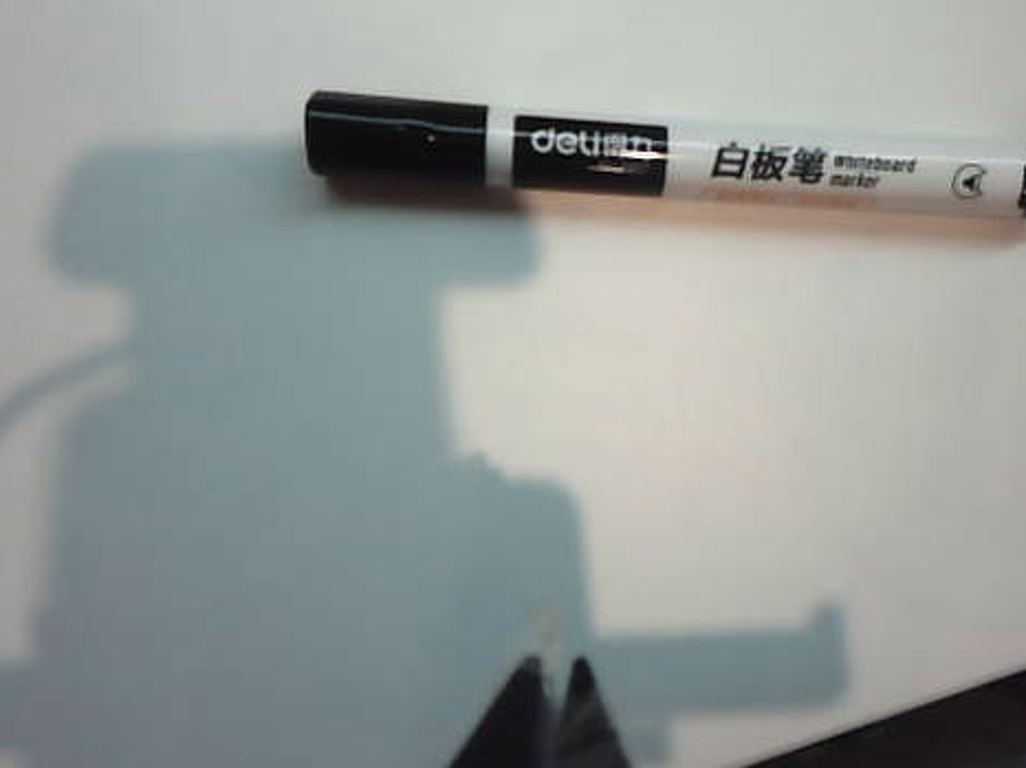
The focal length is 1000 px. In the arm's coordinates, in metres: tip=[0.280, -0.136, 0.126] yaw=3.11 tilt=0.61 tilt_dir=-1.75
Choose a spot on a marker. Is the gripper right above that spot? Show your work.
Marker: at (357, 133)
Where the gripper would land: (545, 543)
Gap right in the picture ≈ -0.035 m
Gap up in the picture ≈ 0.073 m
Picture right, in the arm's axes = (cos(yaw), sin(yaw)) = (cos(3.11), sin(3.11)) = (-1.000, 0.032)
Picture up, in the arm's axes = (-sin(yaw), cos(yaw)) = (-0.032, -1.000)
Move = gap right · picture right + gap up · picture up = -0.035 · (-1.000, 0.032) + 0.073 · (-0.032, -1.000) = (0.033, -0.074) m
Target = tip + move = (0.280, -0.136) + (0.033, -0.074) = (0.313, -0.210) m
Length of the move = √(0.033² + (-0.074)²) = 0.081 m
Lined up (within 0.02 m)? 0.081 ≥ 0.02, so no
